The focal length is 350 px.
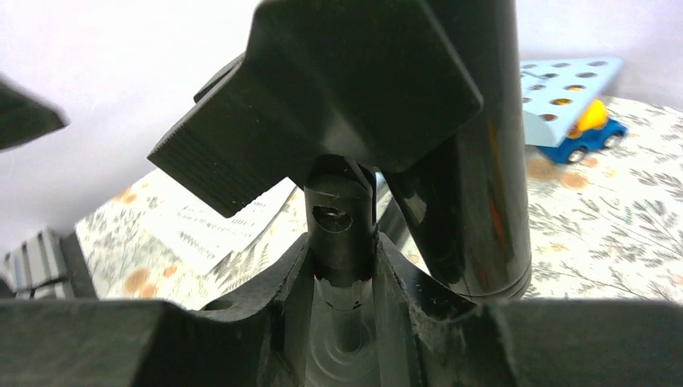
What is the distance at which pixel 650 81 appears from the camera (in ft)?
1.49

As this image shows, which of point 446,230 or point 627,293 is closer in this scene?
point 446,230

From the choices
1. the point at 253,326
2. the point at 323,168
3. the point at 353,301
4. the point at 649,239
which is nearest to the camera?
the point at 253,326

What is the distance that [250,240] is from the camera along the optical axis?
1.610ft

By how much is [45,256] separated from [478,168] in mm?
769

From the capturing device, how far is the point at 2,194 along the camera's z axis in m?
0.60

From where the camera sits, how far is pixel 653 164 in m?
0.40

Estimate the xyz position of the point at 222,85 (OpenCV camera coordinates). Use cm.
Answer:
(-2.6, -2.3, 7.3)

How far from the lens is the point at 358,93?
0.217 feet

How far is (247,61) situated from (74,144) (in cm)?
75.7

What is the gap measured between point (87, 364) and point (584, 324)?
45 millimetres

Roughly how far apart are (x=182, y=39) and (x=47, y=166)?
34.4 cm

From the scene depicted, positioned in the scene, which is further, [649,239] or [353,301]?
[649,239]

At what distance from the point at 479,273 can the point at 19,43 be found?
0.75 m

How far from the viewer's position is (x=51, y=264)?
58.6 cm

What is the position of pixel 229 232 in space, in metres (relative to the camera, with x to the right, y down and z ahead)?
(-0.171, 0.052, 0.515)

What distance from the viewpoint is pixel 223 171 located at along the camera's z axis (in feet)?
0.28

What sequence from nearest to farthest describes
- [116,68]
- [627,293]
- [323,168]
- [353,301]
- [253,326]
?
[253,326] < [323,168] < [353,301] < [627,293] < [116,68]

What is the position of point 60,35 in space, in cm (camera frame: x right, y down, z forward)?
(-47.1, -26.9, 57.1)

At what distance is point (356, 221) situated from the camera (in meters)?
0.11

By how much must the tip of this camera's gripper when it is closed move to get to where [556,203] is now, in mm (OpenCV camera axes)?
(246, -11, 250)

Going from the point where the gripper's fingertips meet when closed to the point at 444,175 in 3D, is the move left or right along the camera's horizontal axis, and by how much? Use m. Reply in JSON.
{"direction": "right", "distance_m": 0.027}

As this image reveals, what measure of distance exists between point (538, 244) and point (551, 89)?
0.19m

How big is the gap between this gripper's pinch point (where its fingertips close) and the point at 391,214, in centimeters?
14.5

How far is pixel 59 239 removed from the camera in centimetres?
66.4

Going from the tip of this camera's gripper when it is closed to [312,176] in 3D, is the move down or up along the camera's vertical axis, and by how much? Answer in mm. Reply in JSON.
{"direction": "up", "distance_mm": 24}
